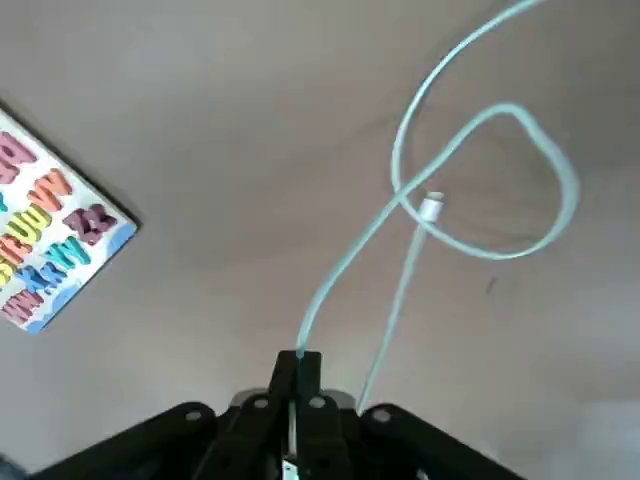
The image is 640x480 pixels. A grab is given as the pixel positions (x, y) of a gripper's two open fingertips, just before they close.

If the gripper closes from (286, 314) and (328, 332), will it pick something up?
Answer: Yes

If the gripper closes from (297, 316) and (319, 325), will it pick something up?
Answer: Yes

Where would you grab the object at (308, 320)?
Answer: [[304, 283], [315, 339]]

